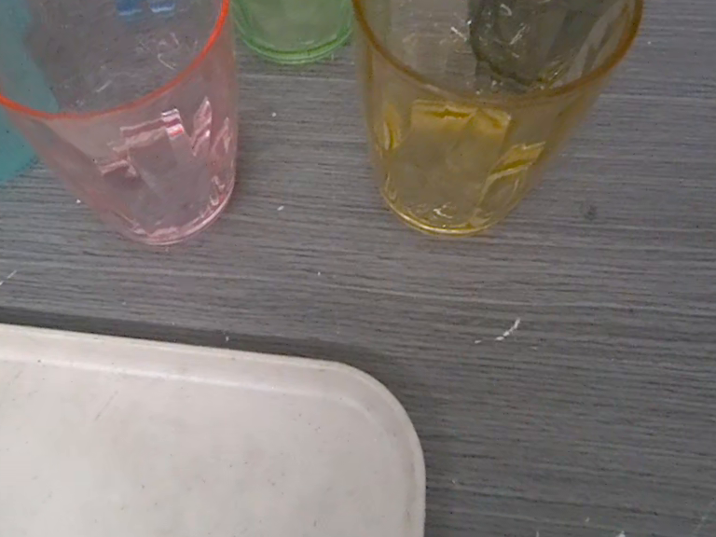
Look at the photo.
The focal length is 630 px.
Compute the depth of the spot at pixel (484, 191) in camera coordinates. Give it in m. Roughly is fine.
0.22 metres
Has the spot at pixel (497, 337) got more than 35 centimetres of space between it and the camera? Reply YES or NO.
NO
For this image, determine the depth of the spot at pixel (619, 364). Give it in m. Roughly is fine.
0.24 metres
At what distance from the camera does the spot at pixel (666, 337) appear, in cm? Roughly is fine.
24 centimetres
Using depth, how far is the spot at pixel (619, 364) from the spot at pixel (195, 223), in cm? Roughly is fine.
17 centimetres
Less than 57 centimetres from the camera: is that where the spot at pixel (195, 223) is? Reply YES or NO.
YES
